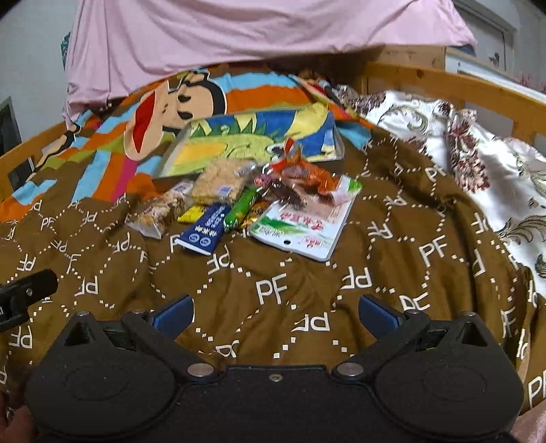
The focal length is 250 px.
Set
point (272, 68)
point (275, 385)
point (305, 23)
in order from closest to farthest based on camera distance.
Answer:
1. point (275, 385)
2. point (305, 23)
3. point (272, 68)

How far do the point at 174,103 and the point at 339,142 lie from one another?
0.471 meters

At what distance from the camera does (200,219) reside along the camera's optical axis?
314mm

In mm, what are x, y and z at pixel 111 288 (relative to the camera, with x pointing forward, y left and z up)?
(234, 181, -58)

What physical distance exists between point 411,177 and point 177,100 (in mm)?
630

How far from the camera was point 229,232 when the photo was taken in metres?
0.302

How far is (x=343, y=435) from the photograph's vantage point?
3.6 centimetres

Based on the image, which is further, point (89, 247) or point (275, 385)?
point (89, 247)

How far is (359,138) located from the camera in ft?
1.464

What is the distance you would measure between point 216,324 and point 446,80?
613 mm

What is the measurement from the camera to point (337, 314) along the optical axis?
0.204 m

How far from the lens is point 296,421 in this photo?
0.132 feet

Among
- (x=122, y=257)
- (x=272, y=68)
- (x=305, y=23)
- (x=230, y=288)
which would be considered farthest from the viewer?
(x=272, y=68)

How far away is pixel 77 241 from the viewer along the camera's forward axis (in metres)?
0.296

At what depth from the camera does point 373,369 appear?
0.180ft

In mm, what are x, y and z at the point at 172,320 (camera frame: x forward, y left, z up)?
(99, 44, -37)

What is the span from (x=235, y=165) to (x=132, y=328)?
0.336 m

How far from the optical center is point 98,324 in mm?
68

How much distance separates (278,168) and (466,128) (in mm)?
299

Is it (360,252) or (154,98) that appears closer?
(360,252)

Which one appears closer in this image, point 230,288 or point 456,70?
point 230,288

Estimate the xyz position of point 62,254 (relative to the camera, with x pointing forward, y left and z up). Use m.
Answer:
(0.279, 0.315, -0.028)

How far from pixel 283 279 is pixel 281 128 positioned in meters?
0.431
